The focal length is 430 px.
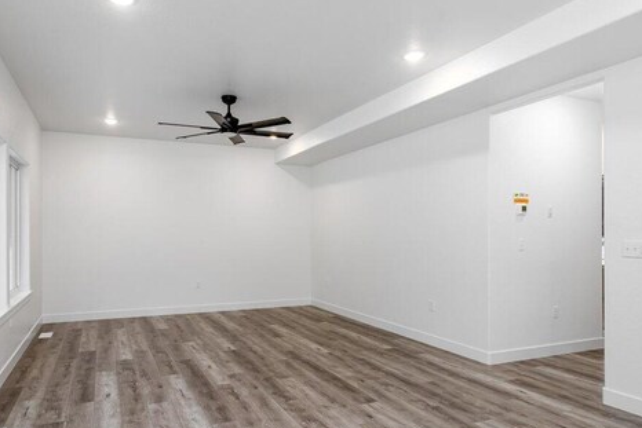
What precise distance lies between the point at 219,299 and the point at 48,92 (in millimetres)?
3965

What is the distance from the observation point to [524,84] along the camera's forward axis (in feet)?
12.7

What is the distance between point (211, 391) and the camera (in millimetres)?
3350

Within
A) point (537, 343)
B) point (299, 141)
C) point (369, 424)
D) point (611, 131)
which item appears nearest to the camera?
point (369, 424)

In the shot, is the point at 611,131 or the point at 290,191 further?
the point at 290,191

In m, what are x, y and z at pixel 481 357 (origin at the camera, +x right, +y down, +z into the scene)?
(1.56, 1.42, 4.40)

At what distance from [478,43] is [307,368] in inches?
124

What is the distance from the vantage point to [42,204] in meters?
5.80

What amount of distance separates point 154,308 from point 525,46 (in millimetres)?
5782

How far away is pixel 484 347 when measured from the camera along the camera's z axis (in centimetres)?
441

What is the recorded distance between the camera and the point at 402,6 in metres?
3.03

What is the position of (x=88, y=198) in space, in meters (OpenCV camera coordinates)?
(-3.47, -0.23, 6.13)

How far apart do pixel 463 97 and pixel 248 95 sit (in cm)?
218

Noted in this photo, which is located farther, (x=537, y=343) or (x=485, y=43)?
(x=537, y=343)

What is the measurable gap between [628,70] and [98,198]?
6253 mm

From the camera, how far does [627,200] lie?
3.36 m

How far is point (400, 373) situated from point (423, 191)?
2213 millimetres

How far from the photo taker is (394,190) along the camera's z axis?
579 centimetres

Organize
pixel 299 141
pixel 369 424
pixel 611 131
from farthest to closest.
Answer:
pixel 299 141, pixel 611 131, pixel 369 424

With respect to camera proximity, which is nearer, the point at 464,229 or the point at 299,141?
the point at 464,229

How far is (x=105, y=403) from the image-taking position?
9.85ft

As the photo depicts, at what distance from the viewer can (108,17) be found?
293 cm

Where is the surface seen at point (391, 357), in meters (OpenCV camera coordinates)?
(0.71, 1.48, 4.51)
